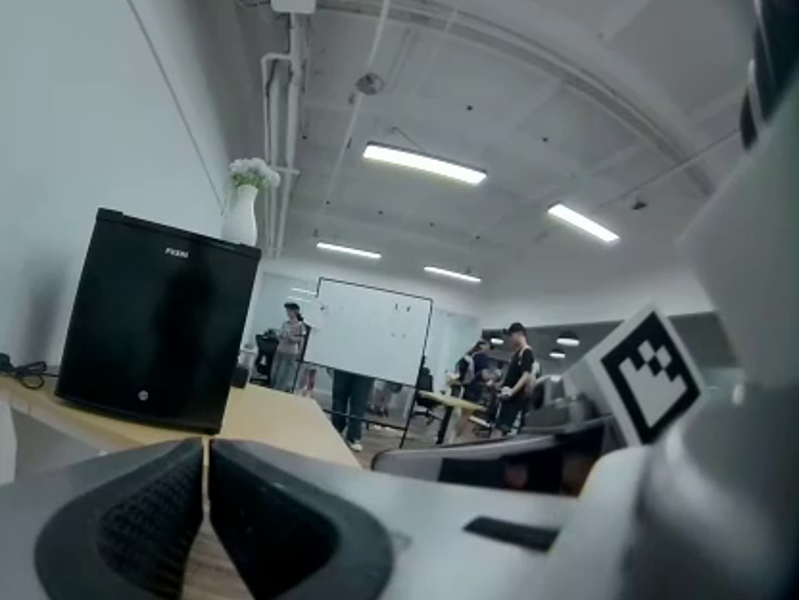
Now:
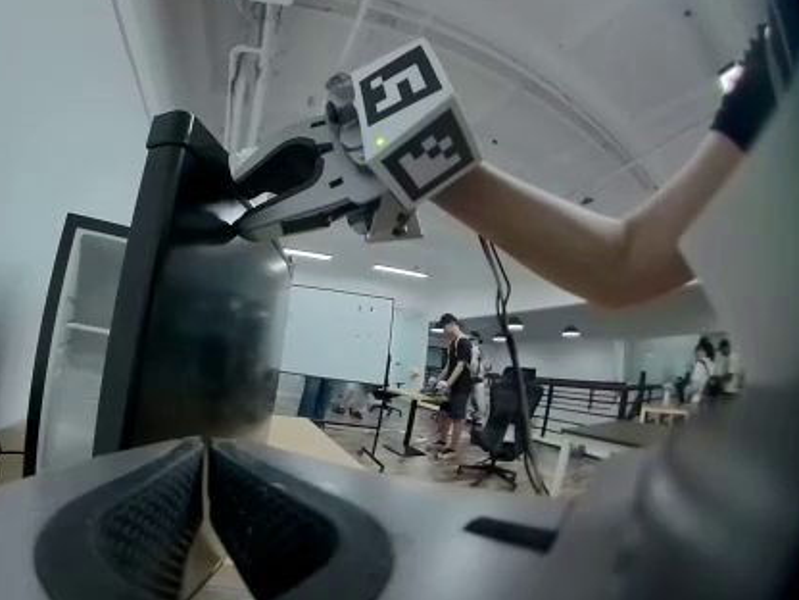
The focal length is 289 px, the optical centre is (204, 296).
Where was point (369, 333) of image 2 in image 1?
[404, 333]
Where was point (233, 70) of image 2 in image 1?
[266, 75]
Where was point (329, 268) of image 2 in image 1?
[377, 266]
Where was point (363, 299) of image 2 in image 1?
[400, 297]
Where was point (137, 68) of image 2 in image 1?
[172, 83]
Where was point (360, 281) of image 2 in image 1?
[408, 282]
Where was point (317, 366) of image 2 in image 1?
[346, 361]
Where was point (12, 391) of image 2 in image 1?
[61, 339]
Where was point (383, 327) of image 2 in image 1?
[418, 328]
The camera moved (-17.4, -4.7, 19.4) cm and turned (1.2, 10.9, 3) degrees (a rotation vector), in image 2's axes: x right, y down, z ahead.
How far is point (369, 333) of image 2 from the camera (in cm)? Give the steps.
In image 1: (404, 333)
Lens distortion: too large to triangulate
Estimated depth ≈ 276.4 cm
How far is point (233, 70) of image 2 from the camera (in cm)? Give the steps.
In image 1: (266, 75)
Lens distortion: too large to triangulate
Estimated depth ≈ 167.1 cm
